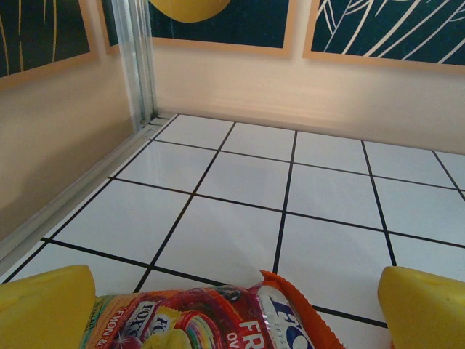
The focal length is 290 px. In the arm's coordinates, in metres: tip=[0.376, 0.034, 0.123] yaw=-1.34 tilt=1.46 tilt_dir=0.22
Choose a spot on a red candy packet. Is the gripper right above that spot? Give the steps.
Red candy packet: at (211, 320)
Where the gripper would land: below the image
Error right in the image ≈ -0.009 m
Error up in the image ≈ 0.029 m
Image right, in the arm's axes = (cos(yaw), sin(yaw)) = (cos(-1.34), sin(-1.34)) = (0.229, -0.973)
Image up, in the arm's axes = (-sin(yaw), cos(yaw)) = (0.973, 0.229)
Move = error right × image right + error up × image up = -0.009 × (0.229, -0.973) + 0.029 × (0.973, 0.229) = (0.026, 0.015) m
Goal = tip + move = (0.376, 0.034) + (0.026, 0.015) = (0.402, 0.049) m
Length of the move = √(0.026² + 0.015²) = 0.030 m
Lined up (within 0.02 m)? 0.030 ≥ 0.02, so no
